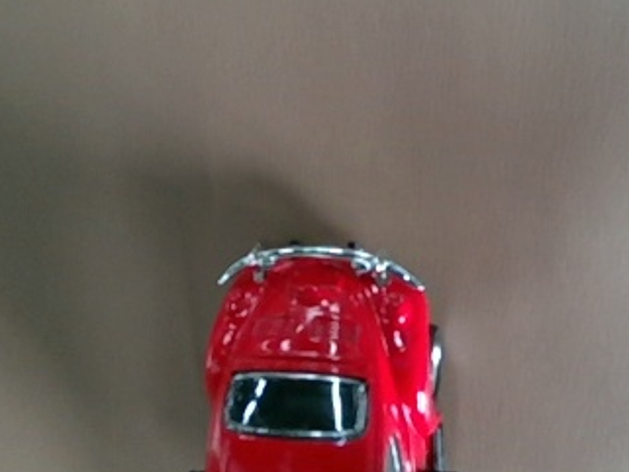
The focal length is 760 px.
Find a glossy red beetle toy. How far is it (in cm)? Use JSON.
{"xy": [326, 345], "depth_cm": 13.5}
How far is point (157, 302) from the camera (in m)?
0.17
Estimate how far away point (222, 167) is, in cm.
15.4
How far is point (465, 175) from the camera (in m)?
0.14
